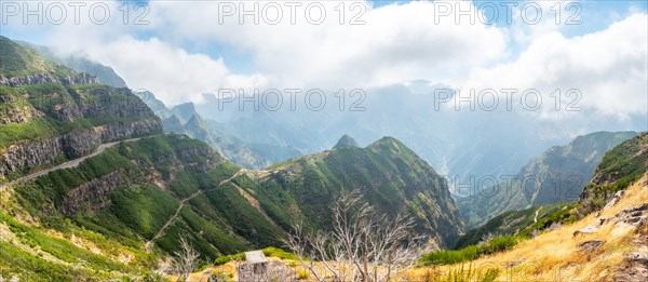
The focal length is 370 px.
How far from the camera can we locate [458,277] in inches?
289

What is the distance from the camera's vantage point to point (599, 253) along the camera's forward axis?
12.8 meters

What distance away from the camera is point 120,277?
6544 centimetres

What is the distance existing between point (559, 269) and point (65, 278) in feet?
249

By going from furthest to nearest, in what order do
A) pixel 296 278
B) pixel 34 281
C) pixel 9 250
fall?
pixel 9 250, pixel 34 281, pixel 296 278

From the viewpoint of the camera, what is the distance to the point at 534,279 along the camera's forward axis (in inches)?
501

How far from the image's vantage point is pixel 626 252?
10.7 meters

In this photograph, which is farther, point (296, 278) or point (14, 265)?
point (14, 265)

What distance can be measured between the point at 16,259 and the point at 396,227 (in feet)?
237

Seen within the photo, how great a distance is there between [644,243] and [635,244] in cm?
29

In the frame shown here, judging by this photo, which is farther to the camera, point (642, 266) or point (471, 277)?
point (642, 266)

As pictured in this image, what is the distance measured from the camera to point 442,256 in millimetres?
21469

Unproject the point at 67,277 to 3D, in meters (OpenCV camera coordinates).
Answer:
(-44.33, 23.52, 64.00)

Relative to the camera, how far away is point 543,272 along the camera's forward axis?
13156mm

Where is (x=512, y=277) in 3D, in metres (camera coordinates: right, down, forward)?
(6.77, 4.89, 13.30)

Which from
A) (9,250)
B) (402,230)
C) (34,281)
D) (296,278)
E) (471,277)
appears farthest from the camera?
(9,250)

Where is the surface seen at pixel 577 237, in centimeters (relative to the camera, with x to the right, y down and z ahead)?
(1178, 447, 1722)

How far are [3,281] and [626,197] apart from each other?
210 ft

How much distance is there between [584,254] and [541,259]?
1907mm

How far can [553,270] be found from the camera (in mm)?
12586

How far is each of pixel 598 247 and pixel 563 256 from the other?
1.20m

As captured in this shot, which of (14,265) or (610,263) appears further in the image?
(14,265)

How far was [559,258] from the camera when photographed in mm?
13734
